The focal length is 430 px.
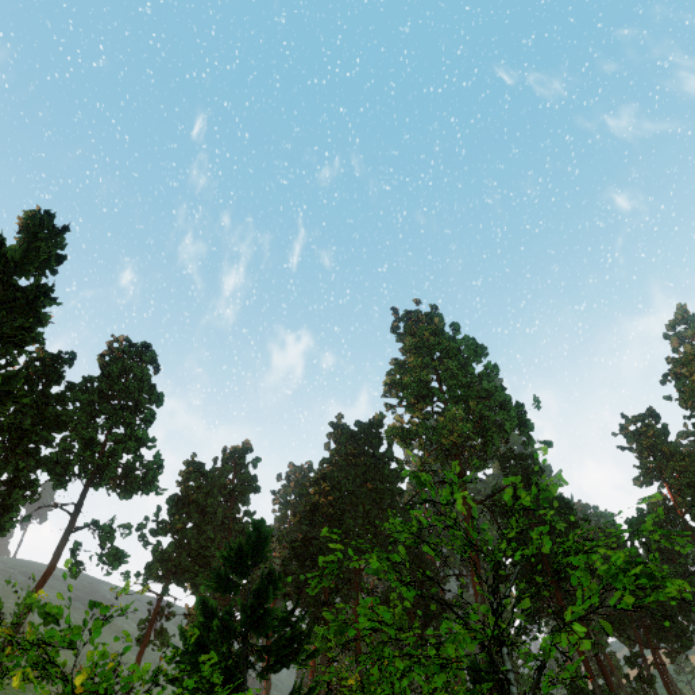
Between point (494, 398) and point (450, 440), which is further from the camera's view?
point (494, 398)

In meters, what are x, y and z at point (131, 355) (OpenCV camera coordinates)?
(-20.15, 0.80, 40.98)

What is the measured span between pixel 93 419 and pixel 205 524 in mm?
14904

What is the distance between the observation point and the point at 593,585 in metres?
12.4

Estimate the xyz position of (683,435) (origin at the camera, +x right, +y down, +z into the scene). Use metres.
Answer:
(51.17, 13.42, 64.34)

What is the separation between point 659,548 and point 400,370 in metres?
40.5

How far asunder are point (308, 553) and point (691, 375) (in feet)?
184

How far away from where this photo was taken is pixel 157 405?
128 feet

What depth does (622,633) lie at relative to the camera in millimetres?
49037

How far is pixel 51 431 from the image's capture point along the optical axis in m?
32.9

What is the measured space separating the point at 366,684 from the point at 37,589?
1096 inches

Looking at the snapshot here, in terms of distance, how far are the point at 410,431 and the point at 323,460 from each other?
13.5 meters

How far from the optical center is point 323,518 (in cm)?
4305

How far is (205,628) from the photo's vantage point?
18.8m

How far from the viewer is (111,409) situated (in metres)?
35.2

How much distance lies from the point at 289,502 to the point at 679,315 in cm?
7100

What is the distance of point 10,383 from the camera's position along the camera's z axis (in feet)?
87.9

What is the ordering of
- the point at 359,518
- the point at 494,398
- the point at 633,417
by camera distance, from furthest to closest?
the point at 633,417 > the point at 359,518 > the point at 494,398

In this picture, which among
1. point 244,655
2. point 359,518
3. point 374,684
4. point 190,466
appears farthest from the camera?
point 359,518

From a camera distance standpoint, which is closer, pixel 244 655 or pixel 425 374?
pixel 244 655

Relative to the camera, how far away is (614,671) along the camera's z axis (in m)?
59.9

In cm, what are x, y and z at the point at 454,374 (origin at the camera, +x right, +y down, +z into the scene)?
(1368, 351, 5481)

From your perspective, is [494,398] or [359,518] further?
[359,518]
